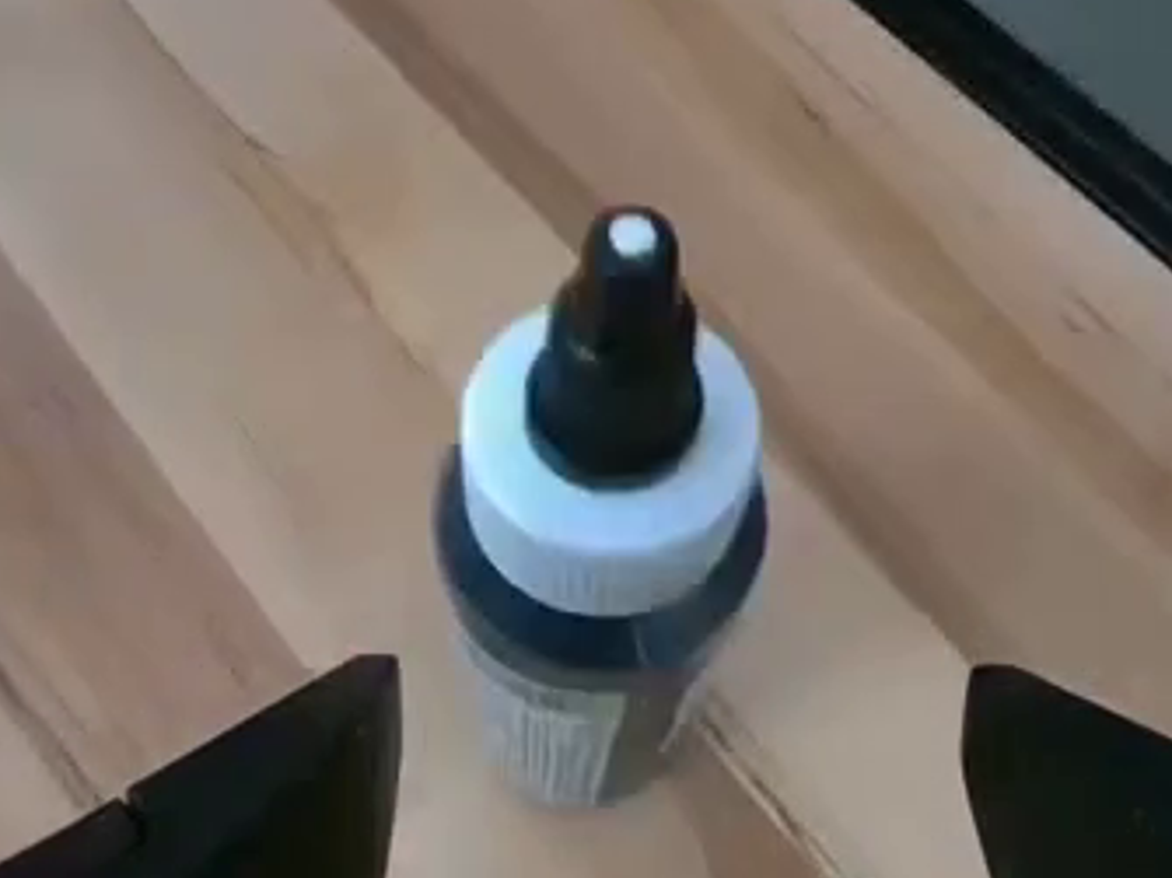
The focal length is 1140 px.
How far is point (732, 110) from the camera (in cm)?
24.0
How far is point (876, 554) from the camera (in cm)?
19.8
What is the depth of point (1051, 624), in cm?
19.4
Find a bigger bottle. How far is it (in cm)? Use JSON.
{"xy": [599, 519], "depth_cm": 9.6}
